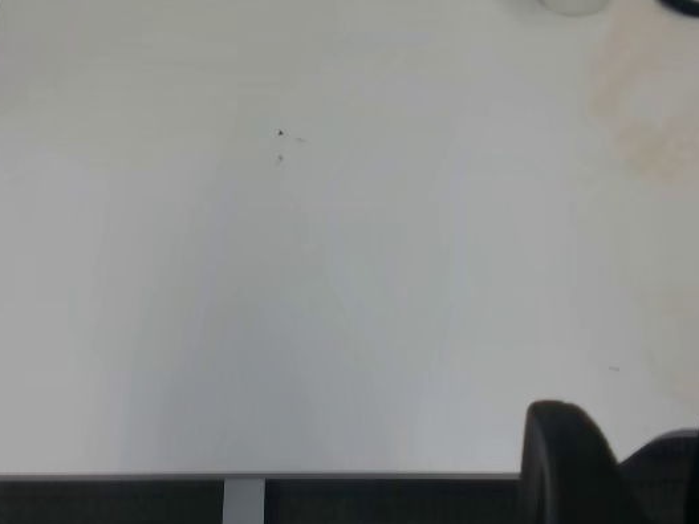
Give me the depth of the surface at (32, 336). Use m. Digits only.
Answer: 0.501
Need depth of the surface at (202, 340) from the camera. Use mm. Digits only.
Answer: 500
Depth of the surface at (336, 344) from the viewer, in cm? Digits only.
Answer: 49.8
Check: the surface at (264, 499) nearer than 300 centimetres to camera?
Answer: Yes
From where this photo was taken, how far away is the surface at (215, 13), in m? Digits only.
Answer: 0.621
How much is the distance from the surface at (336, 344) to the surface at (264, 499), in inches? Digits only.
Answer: 38.1
